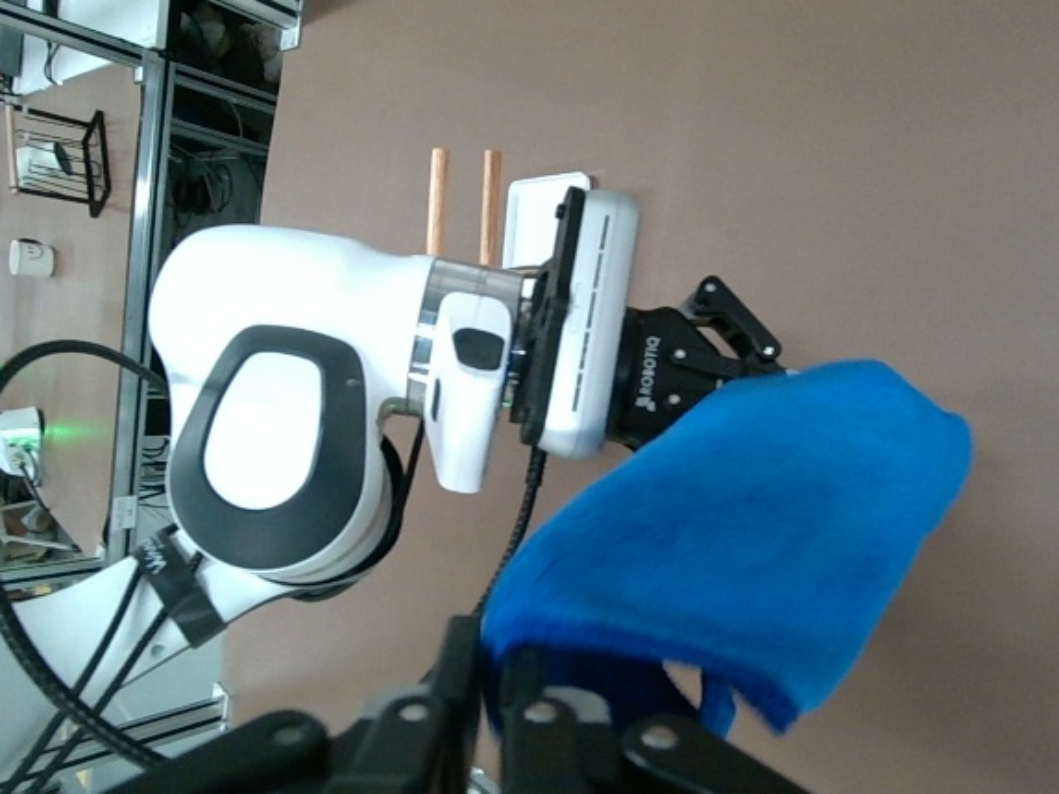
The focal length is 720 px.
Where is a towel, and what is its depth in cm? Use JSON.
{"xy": [743, 553], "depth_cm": 16.3}
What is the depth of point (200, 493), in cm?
33.3
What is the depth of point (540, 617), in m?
0.143
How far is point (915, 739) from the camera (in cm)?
49.9
